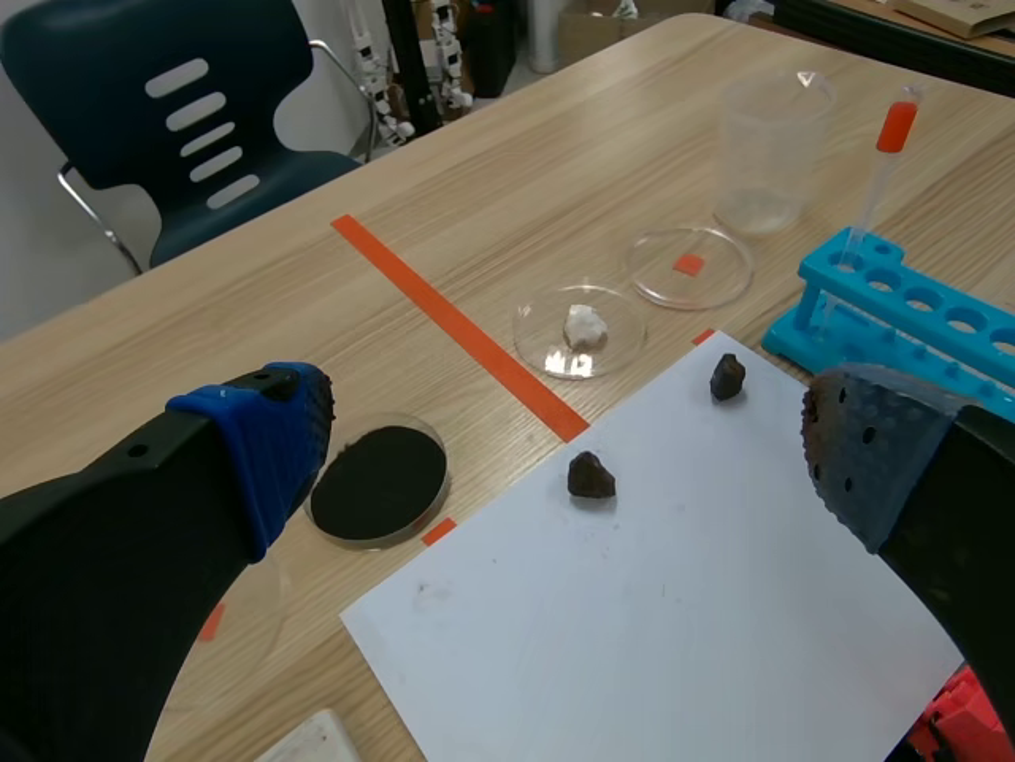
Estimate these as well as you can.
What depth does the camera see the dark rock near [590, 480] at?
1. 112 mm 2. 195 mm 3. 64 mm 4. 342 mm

4

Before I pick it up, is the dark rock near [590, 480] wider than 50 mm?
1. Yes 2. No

2

